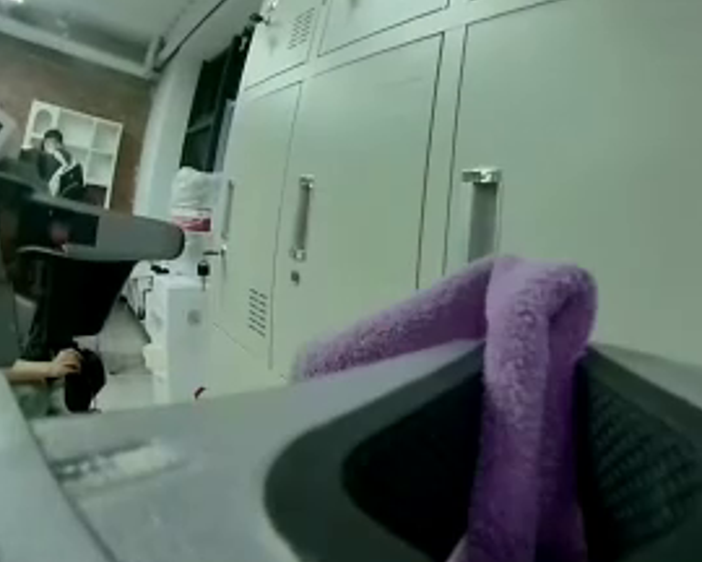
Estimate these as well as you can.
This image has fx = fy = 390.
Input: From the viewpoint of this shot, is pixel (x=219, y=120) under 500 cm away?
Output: yes
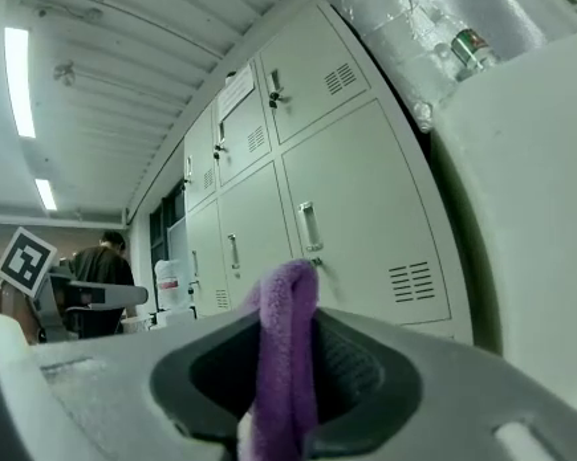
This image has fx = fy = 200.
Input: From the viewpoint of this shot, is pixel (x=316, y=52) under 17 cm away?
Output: no
